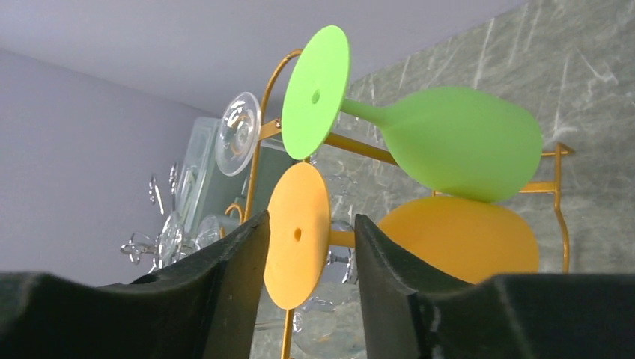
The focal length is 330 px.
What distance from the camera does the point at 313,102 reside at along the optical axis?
0.617 feet

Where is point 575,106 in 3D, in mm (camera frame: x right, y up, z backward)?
(298, 84, -380)

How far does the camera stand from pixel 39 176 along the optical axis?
75.5 centimetres

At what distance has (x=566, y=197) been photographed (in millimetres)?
368

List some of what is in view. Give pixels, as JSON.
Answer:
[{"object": "green wine glass", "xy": [457, 142]}]

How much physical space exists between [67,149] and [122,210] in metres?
0.195

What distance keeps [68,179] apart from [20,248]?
0.586 ft

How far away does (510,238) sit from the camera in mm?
207

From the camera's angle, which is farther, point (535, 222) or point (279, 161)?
point (279, 161)

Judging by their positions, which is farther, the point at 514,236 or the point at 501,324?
the point at 514,236

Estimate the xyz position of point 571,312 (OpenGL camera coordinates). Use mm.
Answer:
(24, -13, -31)

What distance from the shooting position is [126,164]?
0.868 m

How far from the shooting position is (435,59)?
1.807 ft

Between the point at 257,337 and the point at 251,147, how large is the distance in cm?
69.9

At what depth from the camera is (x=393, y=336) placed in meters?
0.067

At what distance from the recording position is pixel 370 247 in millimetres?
100

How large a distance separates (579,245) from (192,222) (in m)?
0.668

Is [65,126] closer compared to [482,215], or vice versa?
[482,215]
